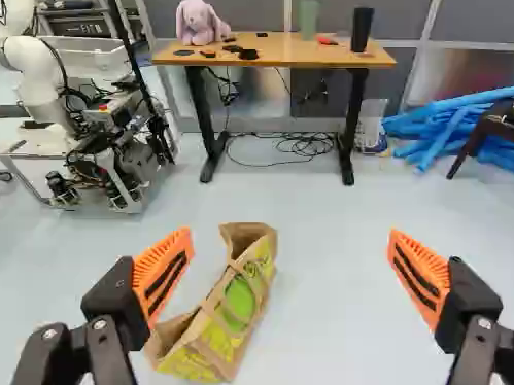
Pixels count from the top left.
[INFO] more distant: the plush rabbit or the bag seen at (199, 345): plush rabbit
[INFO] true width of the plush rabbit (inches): 8.2
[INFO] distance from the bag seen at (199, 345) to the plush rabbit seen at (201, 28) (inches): 46.0
